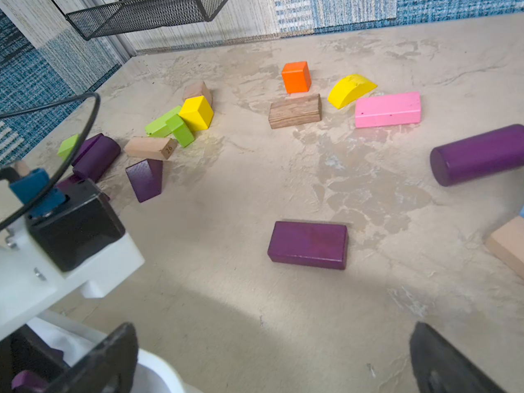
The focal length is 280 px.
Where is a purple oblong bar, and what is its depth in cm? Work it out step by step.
Pixel: (307, 244)
Opposite edges: (270, 239), (347, 247)
Span in the image = √((347 - 270)² + (247 - 239)²) = 77 px
True span ≈ 6.0 cm
Distance from the camera = focal length × true span / span in the image = 280 × 6.0 / 77 = 21.8 cm
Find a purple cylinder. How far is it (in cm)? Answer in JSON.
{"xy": [483, 154], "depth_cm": 20.1}
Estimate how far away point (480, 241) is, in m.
0.193
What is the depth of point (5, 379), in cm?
12.1
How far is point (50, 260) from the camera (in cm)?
11.9
